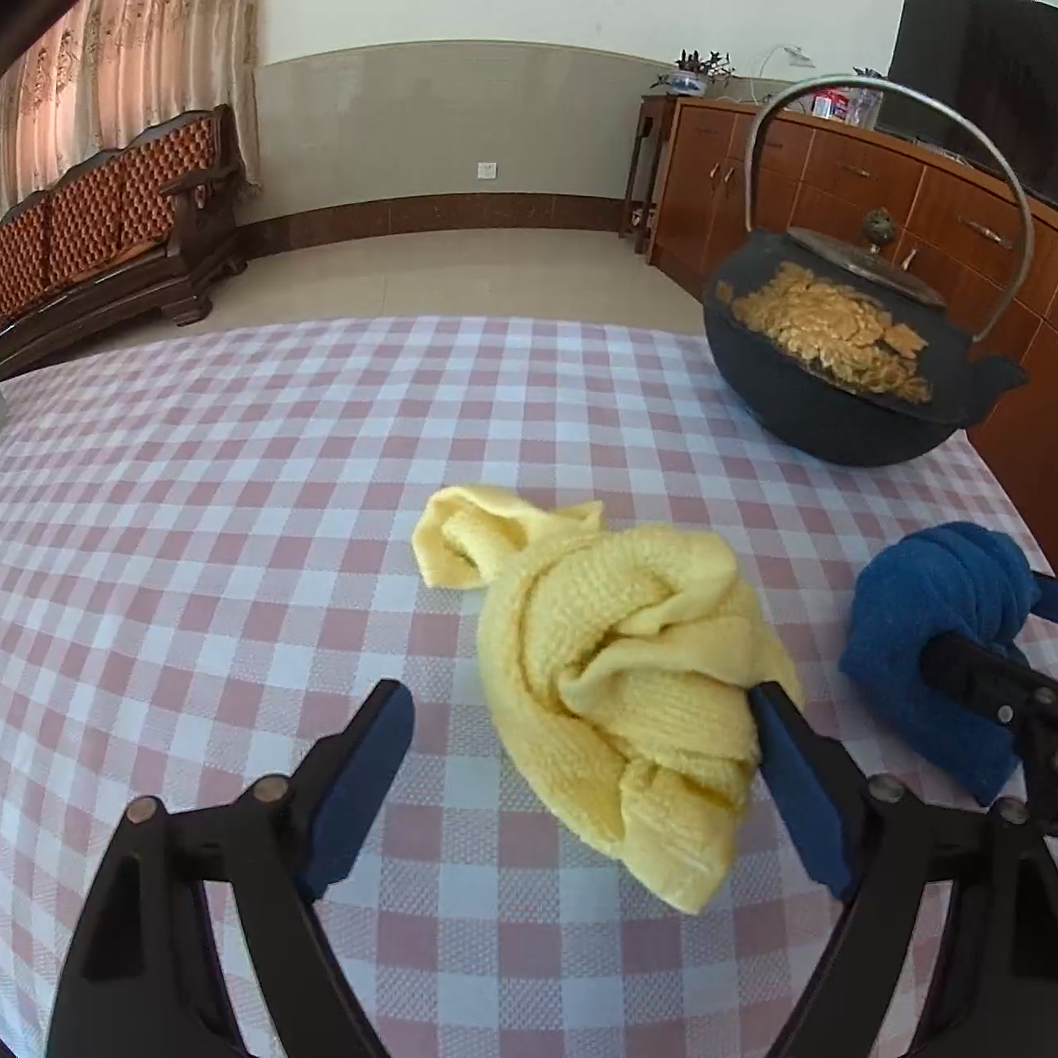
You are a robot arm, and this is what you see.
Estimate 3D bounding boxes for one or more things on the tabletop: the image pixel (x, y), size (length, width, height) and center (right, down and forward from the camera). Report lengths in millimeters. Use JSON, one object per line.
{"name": "yellow towel", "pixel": [617, 668], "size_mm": [121, 58, 54], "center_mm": [7, 27, 113]}

